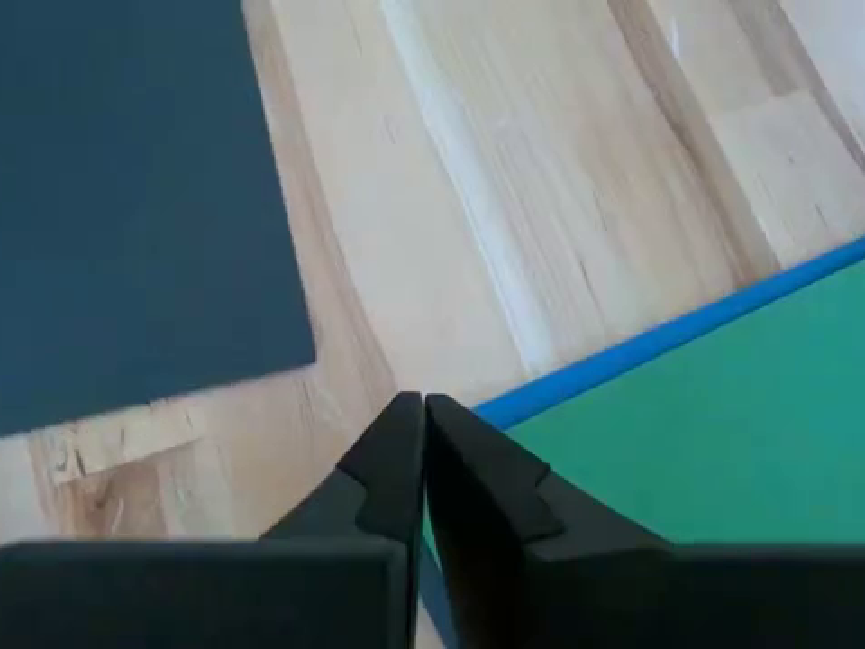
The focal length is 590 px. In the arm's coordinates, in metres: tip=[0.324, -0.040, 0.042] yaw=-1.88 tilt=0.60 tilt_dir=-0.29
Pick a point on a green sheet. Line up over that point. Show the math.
Green sheet: pixel (770, 438)
Going straight down, the gripper lands at: (416, 440)
Offset right in the picture ≈ 0.101 m
Offset up in the picture ≈ 0.001 m
Picture right, in the arm's axes = (cos(yaw), sin(yaw)) = (cos(-1.88), sin(-1.88)) = (-0.304, -0.953)
Picture up, in the arm's axes = (-sin(yaw), cos(yaw)) = (0.953, -0.304)
Move = offset right · picture right + offset up · picture up = 0.101 · (-0.304, -0.953) + 0.001 · (0.953, -0.304) = (-0.030, -0.097) m
Target = tip + move = (0.324, -0.040) + (-0.030, -0.097) = (0.294, -0.137) m
Distance to move = √((-0.030)² + (-0.097)²) = 0.102 m
Lined up before the move (within 0.02 m)? 0.102 ≥ 0.02, so no
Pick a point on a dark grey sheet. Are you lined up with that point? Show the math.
Dark grey sheet: pixel (49, 280)
Going straight down, the gripper lands at: (416, 440)
Offset right in the picture ≈ -0.106 m
Offset up in the picture ≈ 0.045 m
Picture right, in the arm's axes = (cos(yaw), sin(yaw)) = (cos(-1.88), sin(-1.88)) = (-0.304, -0.953)
Picture up, in the arm's axes = (-sin(yaw), cos(yaw)) = (0.953, -0.304)
Move = offset right · picture right + offset up · picture up = -0.106 · (-0.304, -0.953) + 0.045 · (0.953, -0.304) = (0.075, 0.087) m
Target = tip + move = (0.324, -0.040) + (0.075, 0.087) = (0.399, 0.047) m
Distance to move = √(0.075² + 0.087²) = 0.115 m
Lined up (within 0.02 m)? 0.115 ≥ 0.02, so no
